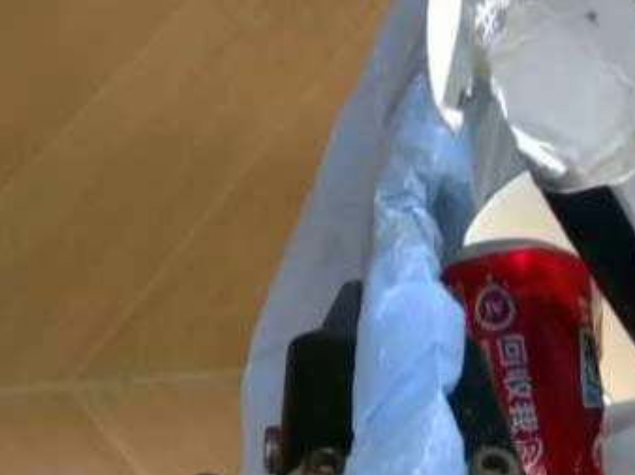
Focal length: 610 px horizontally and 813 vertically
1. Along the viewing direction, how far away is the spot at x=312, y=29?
25 inches
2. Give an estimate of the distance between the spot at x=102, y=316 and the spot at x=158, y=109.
6 inches
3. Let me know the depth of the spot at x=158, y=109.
22 inches
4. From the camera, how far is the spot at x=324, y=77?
24 inches
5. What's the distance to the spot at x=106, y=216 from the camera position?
21 inches
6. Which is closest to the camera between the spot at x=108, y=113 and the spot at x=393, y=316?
the spot at x=393, y=316
